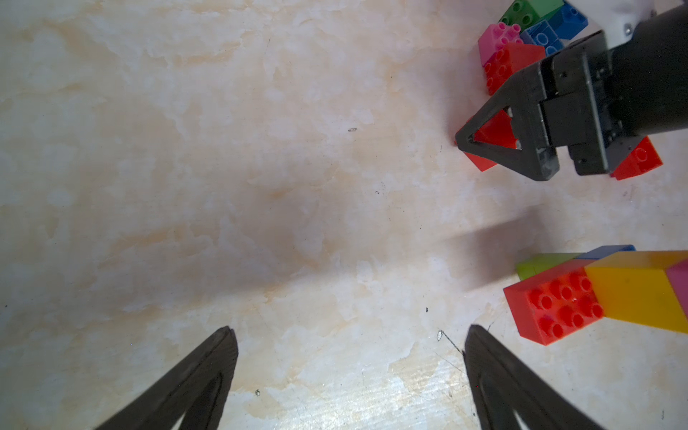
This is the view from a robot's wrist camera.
Q: Measured from the camera, is the spot at <89, 14> farther than the spot at <623, 27>?
A: Yes.
Q: From this vantage point, how far off is the spot at <219, 276>, in mm?
A: 181 mm.
Q: what depth is the bare marbled tabletop at <186, 186> at
Measure in mm.
A: 190 mm.
Q: need distance the spot at <89, 14> to the bare marbled tabletop at <186, 186>
Measure in mm.
A: 168 mm.
Q: I'd like to know the distance between the spot at <295, 372> and the spot at <165, 129>. Measure in mm.
A: 207 mm.
Q: Can you tell how far the spot at <165, 129> is from the camera, in mm?
A: 196 mm.
Q: From this vantage point, how far off is the spot at <295, 372>, in mm?
A: 177 mm.
